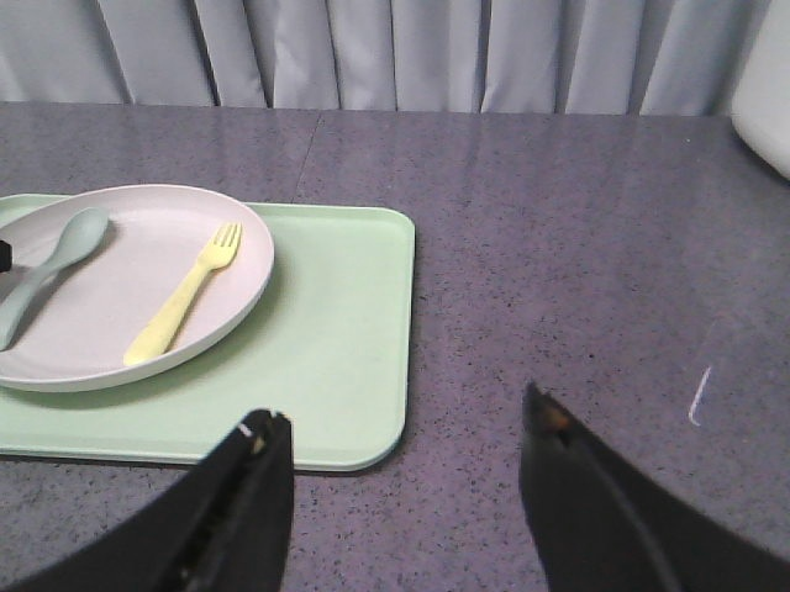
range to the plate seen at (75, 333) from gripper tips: 14.8 in
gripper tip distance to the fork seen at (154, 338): 12.8 in
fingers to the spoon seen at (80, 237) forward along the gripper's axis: 14.4 in
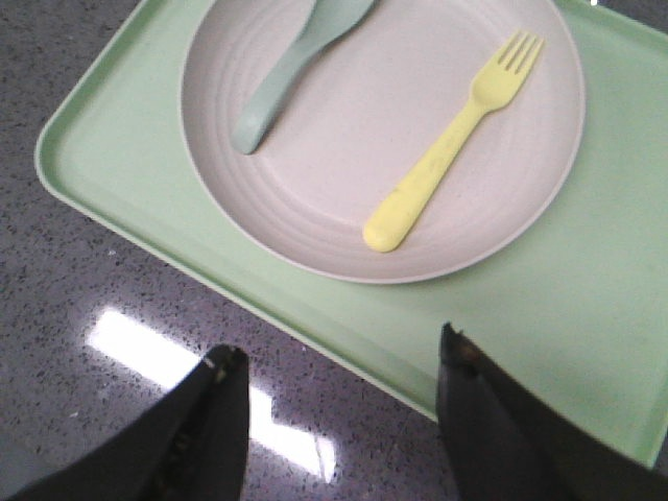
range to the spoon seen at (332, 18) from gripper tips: 10.6 in
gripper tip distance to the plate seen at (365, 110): 8.9 in
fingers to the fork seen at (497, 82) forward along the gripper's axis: 8.7 in
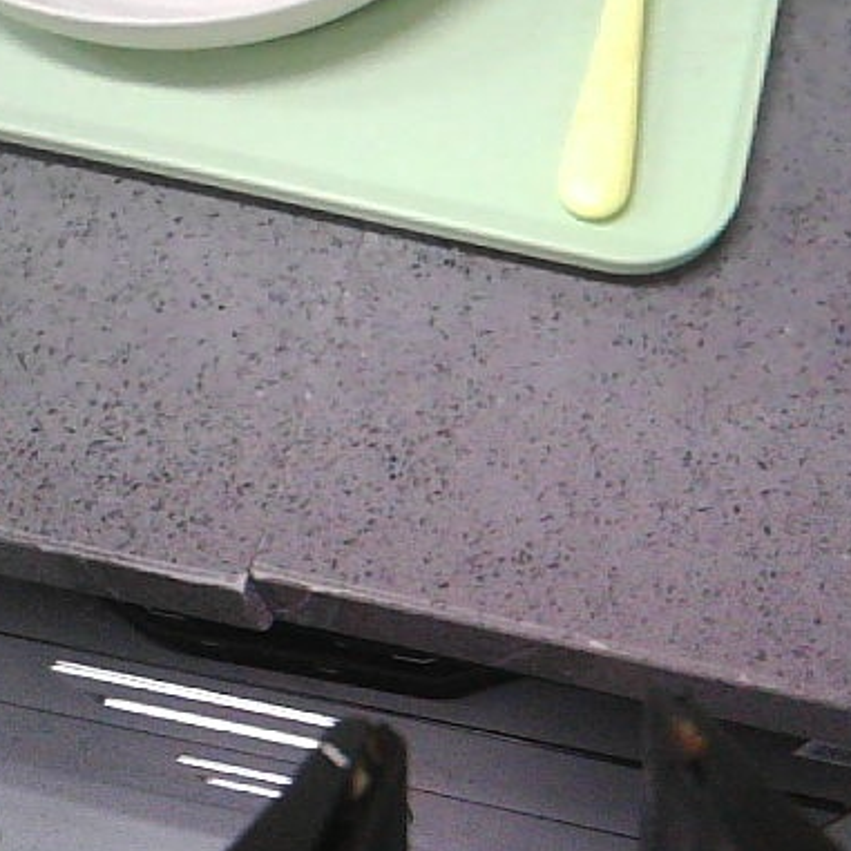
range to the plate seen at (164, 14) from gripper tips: 13.4 in
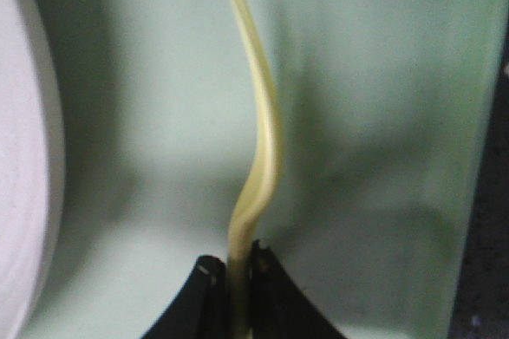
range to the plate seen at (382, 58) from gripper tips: 2.8 in
